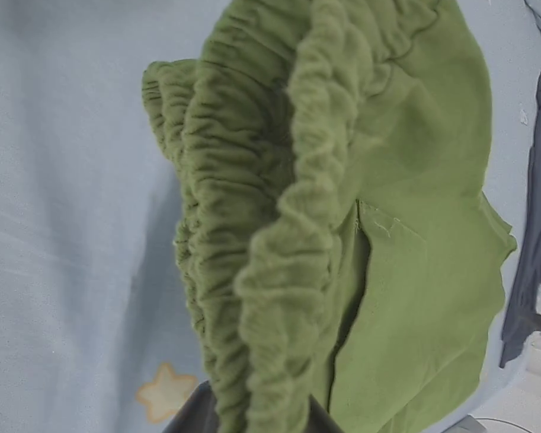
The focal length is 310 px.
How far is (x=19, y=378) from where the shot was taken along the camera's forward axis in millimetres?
102

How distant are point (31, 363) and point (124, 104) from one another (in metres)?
0.123

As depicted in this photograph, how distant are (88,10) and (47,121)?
51 millimetres

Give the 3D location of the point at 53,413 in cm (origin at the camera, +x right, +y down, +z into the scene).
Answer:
(-10.3, 9.5, 11.0)

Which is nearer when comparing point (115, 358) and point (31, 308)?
point (31, 308)

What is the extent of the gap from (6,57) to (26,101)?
2.1cm

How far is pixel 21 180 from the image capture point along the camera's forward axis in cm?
9.9

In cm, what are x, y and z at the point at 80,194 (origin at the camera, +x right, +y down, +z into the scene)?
(-7.8, -0.9, 11.3)

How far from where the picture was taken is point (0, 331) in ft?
0.319

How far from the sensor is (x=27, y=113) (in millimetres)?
97

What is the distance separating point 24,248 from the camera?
10.2 cm

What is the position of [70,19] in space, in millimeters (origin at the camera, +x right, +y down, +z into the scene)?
(-82, -83, 99)

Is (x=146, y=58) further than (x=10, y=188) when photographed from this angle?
Yes

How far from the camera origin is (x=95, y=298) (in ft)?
0.393

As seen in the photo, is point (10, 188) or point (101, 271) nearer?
point (10, 188)

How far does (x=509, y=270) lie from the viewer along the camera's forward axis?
0.473 metres

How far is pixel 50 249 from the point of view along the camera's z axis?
0.108m

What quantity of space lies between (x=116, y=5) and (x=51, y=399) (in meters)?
0.183

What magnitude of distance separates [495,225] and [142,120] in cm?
40.7

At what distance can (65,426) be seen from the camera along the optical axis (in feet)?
0.372

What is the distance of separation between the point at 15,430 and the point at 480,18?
0.596m
